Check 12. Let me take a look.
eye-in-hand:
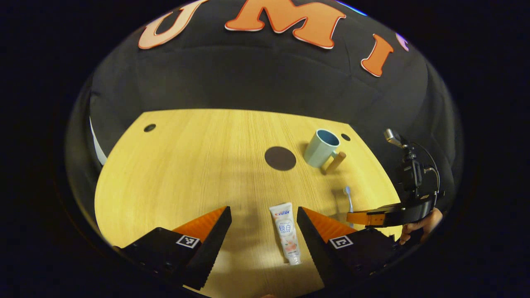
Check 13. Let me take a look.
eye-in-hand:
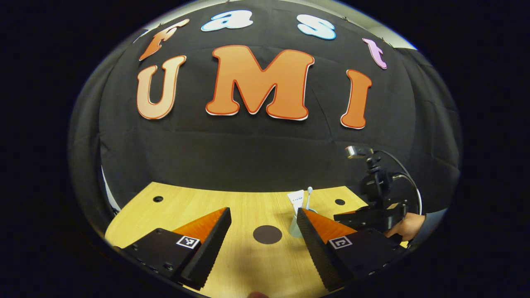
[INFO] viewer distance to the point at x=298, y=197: 13.9 in
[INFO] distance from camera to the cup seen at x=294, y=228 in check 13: 14.1 in
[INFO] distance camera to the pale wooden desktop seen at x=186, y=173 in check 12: 11.0 in
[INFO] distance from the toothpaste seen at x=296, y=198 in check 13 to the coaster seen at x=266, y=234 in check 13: 7.8 in
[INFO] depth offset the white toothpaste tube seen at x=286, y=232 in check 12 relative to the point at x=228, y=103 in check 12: -11.5 in
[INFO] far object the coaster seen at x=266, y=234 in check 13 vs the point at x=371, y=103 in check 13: the point at x=371, y=103 in check 13
